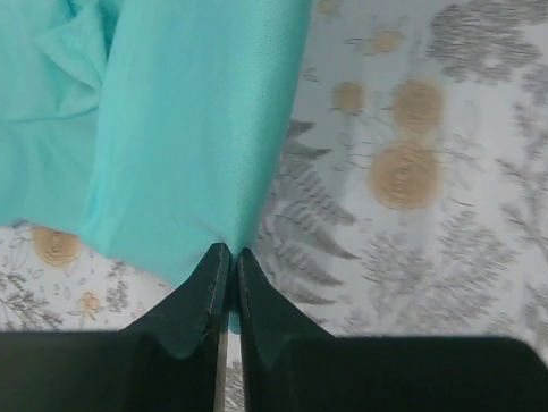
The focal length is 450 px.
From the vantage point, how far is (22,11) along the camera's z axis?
11.43 inches

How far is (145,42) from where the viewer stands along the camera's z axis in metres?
0.273

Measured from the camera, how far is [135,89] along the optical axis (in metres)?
0.276

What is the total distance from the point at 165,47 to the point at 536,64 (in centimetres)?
21.4

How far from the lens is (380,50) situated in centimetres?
26.8

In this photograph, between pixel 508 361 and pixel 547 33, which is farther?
pixel 547 33

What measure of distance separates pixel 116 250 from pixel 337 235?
0.144 m

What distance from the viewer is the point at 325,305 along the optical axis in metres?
0.277

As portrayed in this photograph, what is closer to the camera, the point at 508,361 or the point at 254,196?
the point at 508,361

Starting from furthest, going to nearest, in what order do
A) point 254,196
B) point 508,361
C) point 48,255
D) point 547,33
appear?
point 48,255 → point 547,33 → point 254,196 → point 508,361

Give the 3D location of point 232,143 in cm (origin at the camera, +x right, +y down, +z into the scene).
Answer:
(-1.5, -2.1, 15.2)

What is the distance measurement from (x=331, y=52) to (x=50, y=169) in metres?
0.203

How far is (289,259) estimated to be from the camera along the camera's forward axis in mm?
279

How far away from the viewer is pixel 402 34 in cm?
26.6

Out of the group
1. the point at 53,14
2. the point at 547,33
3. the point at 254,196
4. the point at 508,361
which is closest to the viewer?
the point at 508,361

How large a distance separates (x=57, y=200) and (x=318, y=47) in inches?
7.95

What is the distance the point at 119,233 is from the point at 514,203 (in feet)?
0.775

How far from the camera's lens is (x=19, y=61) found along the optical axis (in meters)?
0.295

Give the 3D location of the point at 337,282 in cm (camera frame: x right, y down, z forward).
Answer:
(3.8, 4.6, 27.5)

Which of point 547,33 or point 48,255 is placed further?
point 48,255

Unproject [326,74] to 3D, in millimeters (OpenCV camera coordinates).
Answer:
(31, -80, 273)

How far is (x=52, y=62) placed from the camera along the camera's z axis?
29.1 cm

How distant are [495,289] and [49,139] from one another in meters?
0.298
